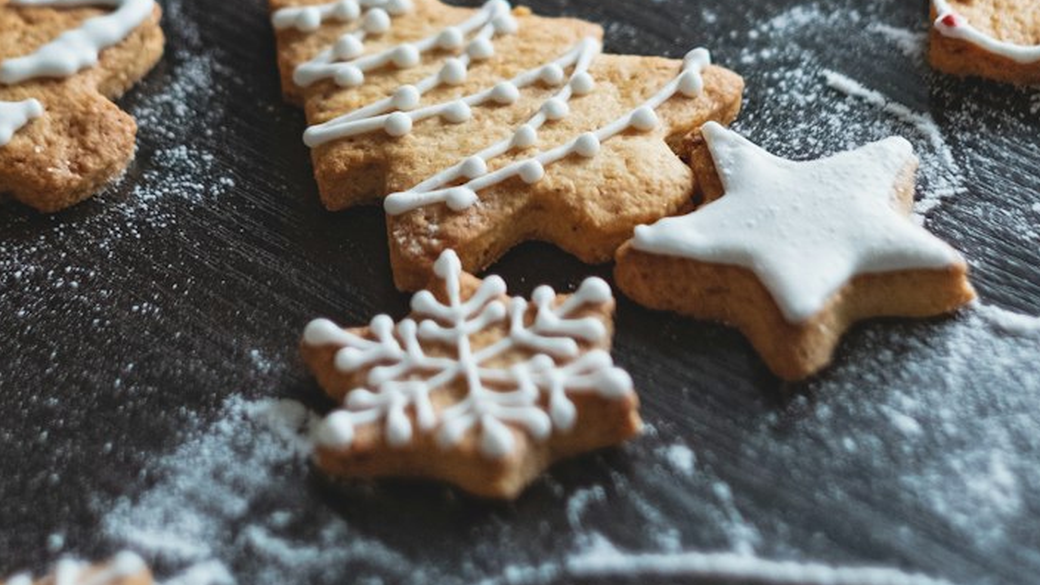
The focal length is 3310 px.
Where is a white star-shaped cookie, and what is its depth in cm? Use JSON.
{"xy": [795, 250], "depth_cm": 47.1}
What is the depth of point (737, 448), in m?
0.459
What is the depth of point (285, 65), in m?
0.515
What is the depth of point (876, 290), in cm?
47.3
